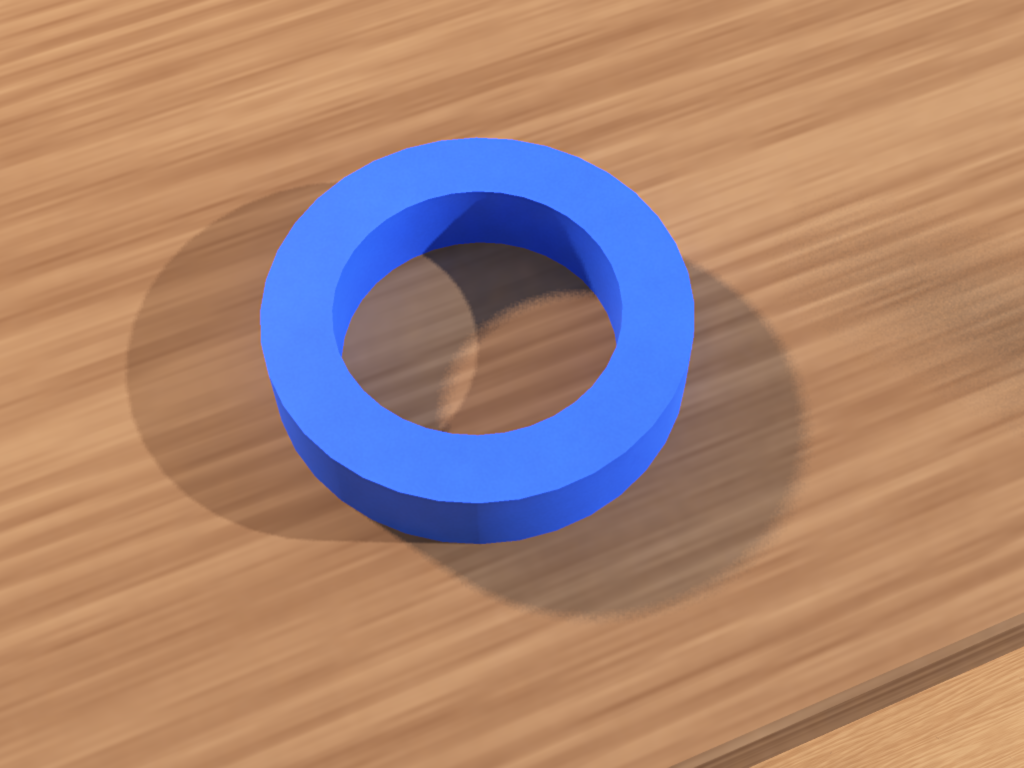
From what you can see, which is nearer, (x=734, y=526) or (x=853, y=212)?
(x=734, y=526)

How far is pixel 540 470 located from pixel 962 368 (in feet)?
0.413

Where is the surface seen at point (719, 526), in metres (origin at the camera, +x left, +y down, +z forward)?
(-0.054, 0.037, 0.402)

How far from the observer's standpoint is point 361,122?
471mm

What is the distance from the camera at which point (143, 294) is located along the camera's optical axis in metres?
0.440

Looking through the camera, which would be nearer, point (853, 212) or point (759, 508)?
point (759, 508)

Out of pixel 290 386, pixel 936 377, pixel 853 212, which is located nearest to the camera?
pixel 290 386

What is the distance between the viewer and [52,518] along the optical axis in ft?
1.328

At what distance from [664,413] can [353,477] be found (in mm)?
80

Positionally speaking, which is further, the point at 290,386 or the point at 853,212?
the point at 853,212

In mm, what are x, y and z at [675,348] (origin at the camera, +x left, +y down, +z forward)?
(-42, -9, 401)

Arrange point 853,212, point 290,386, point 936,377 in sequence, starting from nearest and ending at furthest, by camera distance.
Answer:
point 290,386
point 936,377
point 853,212

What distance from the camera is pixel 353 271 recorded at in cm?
42.3

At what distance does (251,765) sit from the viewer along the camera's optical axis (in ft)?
1.219

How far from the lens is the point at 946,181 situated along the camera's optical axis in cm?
45.8

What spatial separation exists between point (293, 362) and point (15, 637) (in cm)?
9.7

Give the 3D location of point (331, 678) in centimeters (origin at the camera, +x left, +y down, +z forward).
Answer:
(4.4, 7.2, 38.2)

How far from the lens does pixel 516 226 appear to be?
1.439 feet

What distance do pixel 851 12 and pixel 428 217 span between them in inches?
6.28

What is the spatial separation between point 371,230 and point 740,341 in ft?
0.347

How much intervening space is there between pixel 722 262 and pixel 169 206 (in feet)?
0.529

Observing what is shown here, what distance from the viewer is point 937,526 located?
40.2 centimetres

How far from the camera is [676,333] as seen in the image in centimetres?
40.4
